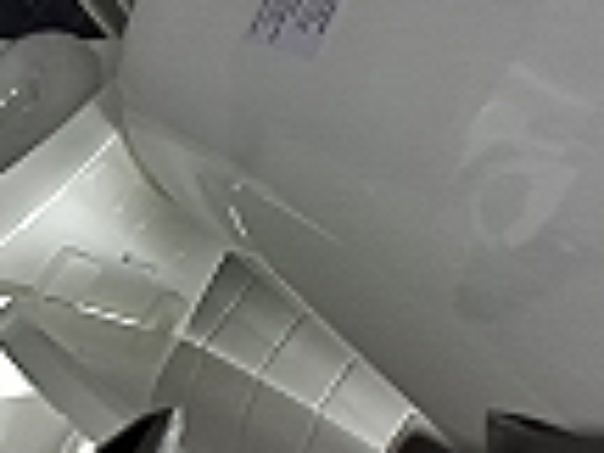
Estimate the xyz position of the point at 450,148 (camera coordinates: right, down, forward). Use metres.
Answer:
(0.057, -0.030, 0.204)

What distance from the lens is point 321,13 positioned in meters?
0.23

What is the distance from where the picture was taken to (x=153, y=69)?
27.5 cm

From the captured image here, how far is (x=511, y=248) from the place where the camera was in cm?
19.9

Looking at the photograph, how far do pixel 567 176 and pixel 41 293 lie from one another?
31.7 centimetres

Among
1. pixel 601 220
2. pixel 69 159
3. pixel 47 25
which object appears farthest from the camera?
pixel 47 25

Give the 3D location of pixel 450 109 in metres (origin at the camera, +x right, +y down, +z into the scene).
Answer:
(0.057, -0.045, 0.204)

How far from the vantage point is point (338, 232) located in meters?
0.24

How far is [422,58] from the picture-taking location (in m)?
0.21

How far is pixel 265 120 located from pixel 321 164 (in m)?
0.04

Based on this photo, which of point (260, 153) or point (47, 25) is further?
point (47, 25)

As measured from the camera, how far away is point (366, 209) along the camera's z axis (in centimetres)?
22.7

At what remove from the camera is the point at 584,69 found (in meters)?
0.19

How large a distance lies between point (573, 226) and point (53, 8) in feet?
2.30

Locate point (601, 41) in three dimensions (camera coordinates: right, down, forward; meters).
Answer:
(0.103, -0.064, 0.188)

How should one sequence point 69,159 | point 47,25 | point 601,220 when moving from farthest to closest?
1. point 47,25
2. point 69,159
3. point 601,220

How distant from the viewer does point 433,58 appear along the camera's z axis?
0.21 m

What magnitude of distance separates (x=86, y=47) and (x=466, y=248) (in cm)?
46.5

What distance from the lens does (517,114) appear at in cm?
19.5

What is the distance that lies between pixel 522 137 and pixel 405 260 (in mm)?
67

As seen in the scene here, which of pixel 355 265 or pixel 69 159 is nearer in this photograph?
pixel 355 265

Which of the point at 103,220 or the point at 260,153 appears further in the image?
the point at 103,220

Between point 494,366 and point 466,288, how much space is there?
3.6cm
